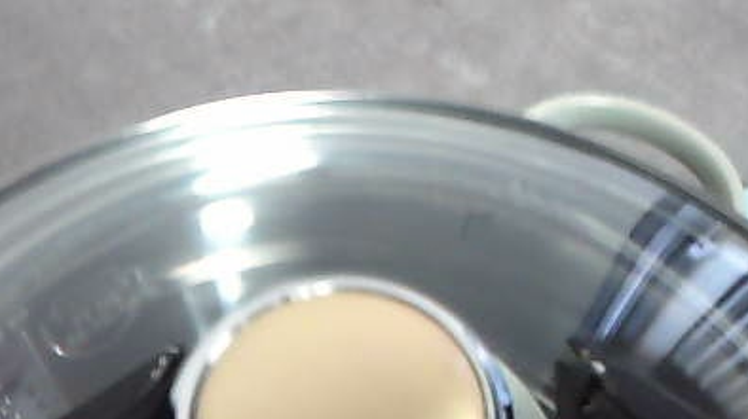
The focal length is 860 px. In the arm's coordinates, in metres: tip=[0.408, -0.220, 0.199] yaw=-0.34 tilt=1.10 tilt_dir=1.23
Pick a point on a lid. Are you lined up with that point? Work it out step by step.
Lid: at (107, 260)
Where the gripper would land if lowered vertically: (376, 370)
Error right in the picture ≈ -0.068 m
Error up in the picture ≈ 0.065 m
Picture right, in the arm's axes = (cos(yaw), sin(yaw)) = (cos(-0.34), sin(-0.34)) = (0.943, -0.333)
Picture up, in the arm's axes = (-sin(yaw), cos(yaw)) = (0.333, 0.943)
Move = error right × picture right + error up × picture up = -0.068 × (0.943, -0.333) + 0.065 × (0.333, 0.943) = (-0.042, 0.084) m
Goal = tip + move = (0.408, -0.220) + (-0.042, 0.084) = (0.366, -0.136) m
Length of the move = √((-0.042)² + 0.084²) = 0.094 m
Lined up (within 0.02 m)? 0.094 ≥ 0.02, so no
